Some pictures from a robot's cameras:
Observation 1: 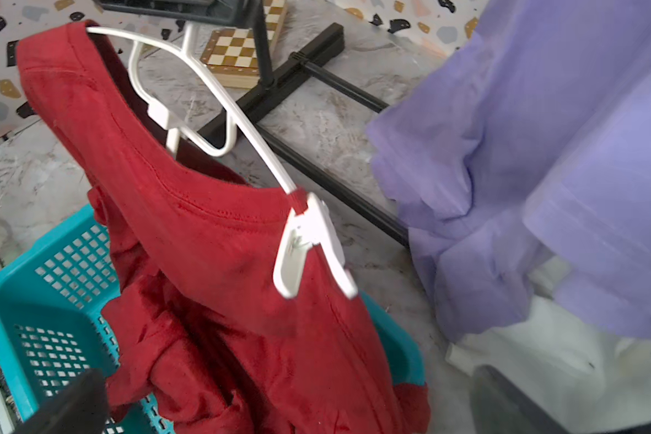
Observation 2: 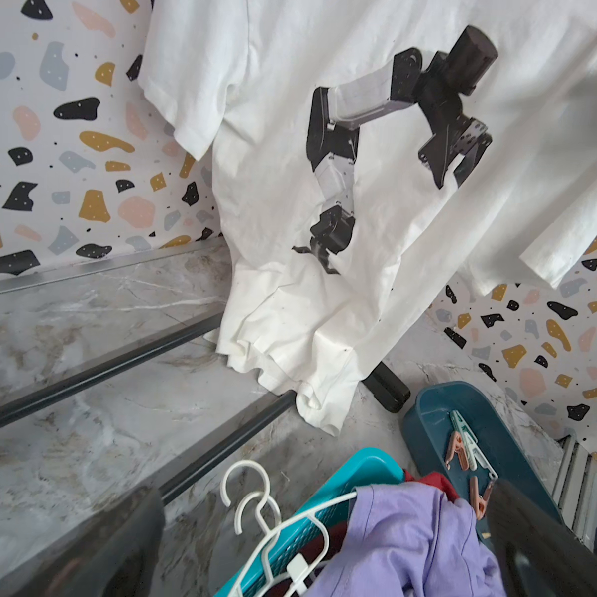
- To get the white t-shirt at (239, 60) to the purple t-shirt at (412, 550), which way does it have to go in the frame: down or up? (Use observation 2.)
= down
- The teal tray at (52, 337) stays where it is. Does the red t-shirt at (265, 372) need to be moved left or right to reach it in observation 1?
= left
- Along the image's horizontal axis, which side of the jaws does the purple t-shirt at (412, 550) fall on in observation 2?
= right
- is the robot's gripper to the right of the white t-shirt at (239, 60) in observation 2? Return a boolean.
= True
